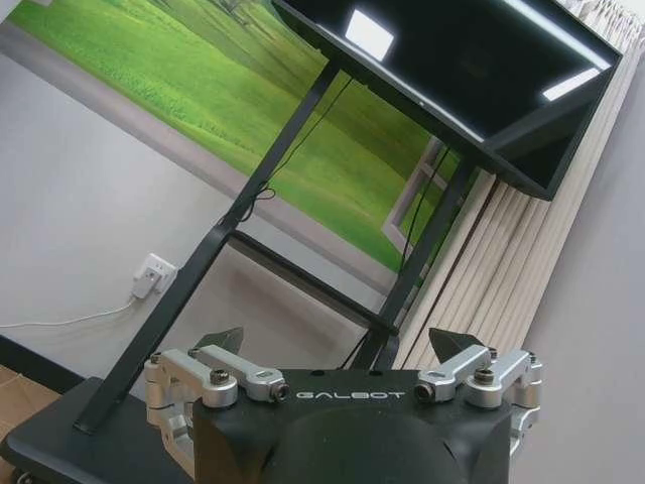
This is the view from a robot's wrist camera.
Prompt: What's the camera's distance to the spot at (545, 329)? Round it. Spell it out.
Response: One hundred twenty-two centimetres.

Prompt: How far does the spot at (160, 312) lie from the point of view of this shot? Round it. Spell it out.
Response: Eighty-five centimetres.

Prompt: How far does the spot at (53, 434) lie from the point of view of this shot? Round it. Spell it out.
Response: Seventy-one centimetres.

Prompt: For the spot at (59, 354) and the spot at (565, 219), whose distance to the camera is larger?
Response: The spot at (565, 219).

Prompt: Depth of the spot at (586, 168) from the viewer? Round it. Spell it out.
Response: One hundred thirty-four centimetres.

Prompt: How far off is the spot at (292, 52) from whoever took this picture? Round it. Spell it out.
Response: One hundred twenty-six centimetres.

